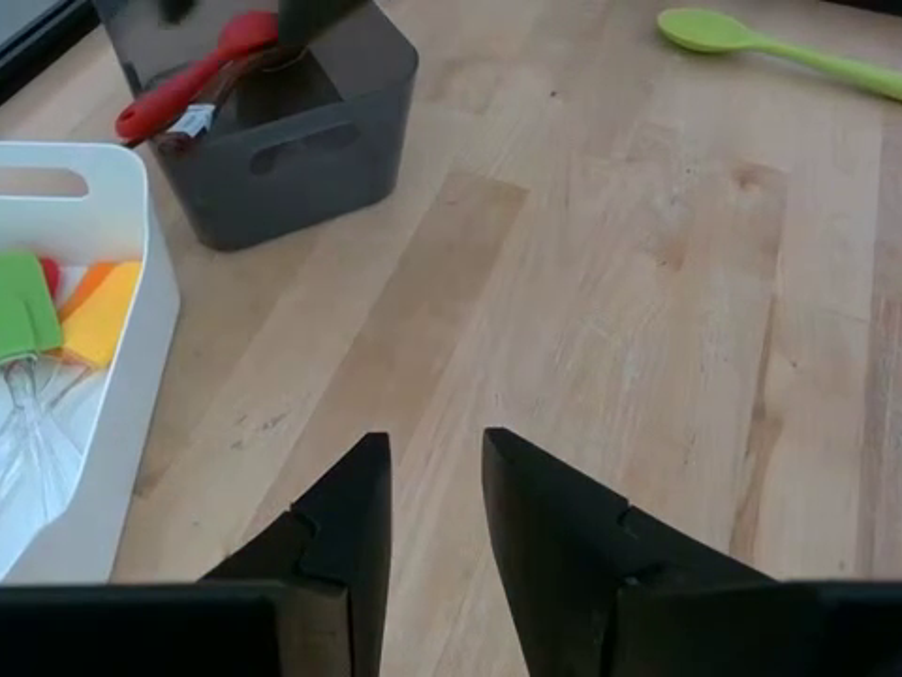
Listing them left to right as the camera sees them, which should I name first, the green spoon at x=699, y=29 or the red spoon at x=248, y=34?
=> the red spoon
Would a gripper entering from the left border of the photo reach the red spoon at x=248, y=34 sooner than one entering from the right border?
=> yes
Is it false that the green spoon at x=699, y=29 sits left of the photo's centre?
=> yes
In a right-to-left scan of the image, is the grey bin at x=295, y=160 met after or before the midpoint?
=> after
